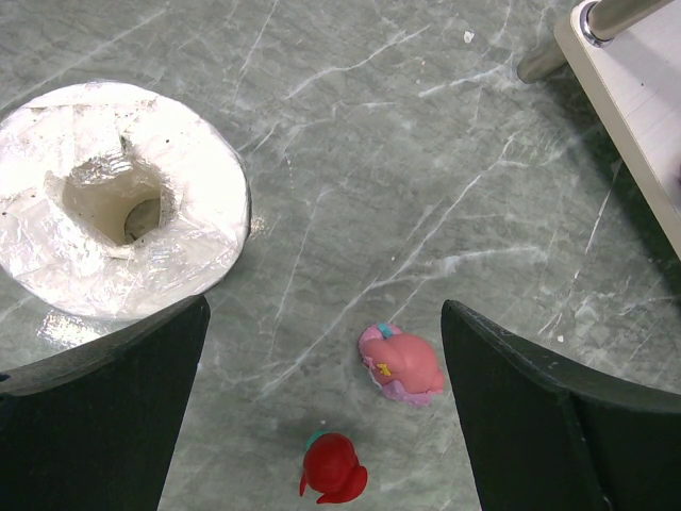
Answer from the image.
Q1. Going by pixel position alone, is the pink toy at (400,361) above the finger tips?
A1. No

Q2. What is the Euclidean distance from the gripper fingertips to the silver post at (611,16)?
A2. 10.9 in

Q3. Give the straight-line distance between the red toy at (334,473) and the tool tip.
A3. 5.6 in

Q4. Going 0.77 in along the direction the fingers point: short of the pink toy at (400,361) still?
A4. Yes

